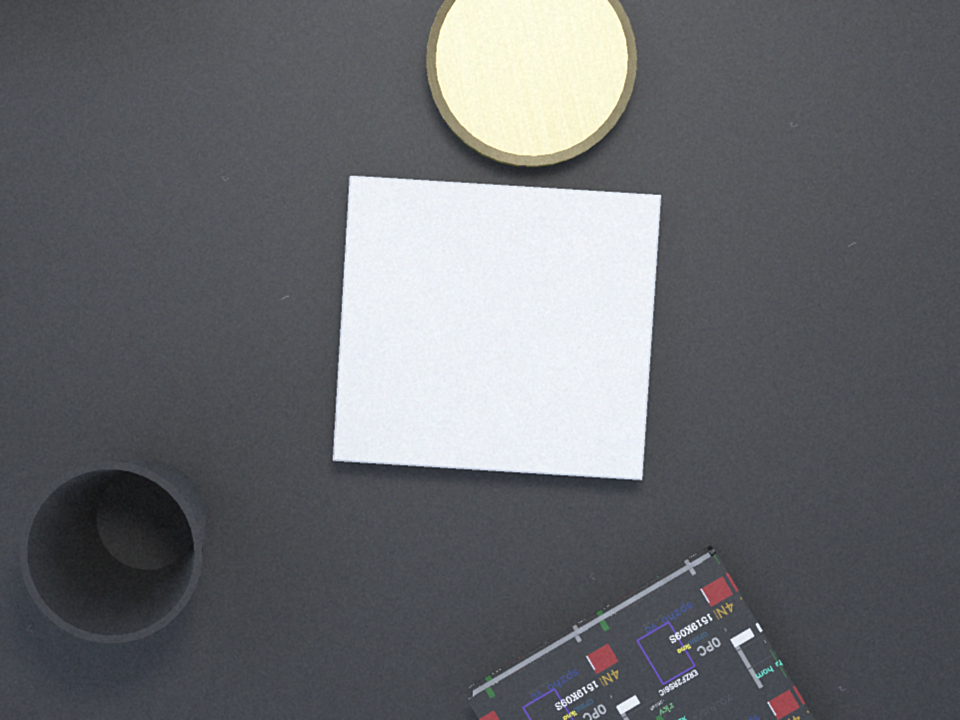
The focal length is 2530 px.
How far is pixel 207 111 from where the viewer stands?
1055 millimetres

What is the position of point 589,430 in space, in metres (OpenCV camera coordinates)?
(0.045, 0.029, 1.032)

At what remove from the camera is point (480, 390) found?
1.031 metres

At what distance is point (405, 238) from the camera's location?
102.8cm

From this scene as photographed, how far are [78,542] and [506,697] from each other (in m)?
0.186

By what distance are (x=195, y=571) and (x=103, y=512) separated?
0.382ft

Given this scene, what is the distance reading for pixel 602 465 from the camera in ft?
3.390

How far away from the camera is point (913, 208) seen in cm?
105.7

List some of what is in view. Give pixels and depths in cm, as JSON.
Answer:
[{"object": "box", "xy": [496, 327], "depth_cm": 103.0}]

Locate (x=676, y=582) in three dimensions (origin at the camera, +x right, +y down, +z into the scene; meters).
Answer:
(0.081, 0.091, 1.039)

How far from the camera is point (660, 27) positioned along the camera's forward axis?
3.454 ft

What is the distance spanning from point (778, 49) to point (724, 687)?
265 millimetres

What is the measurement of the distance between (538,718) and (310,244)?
218 mm

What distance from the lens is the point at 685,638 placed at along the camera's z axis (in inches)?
40.96

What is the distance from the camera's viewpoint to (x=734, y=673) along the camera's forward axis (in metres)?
1.041
